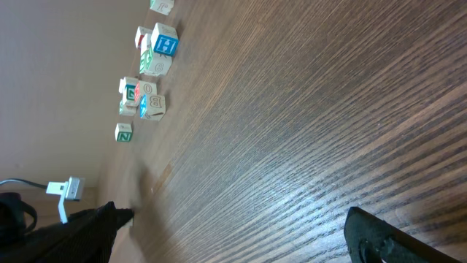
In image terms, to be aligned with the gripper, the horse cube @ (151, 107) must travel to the right.
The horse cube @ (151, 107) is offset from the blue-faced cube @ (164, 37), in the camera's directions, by 2.3 cm left, 9.6 cm down and 1.5 cm forward.
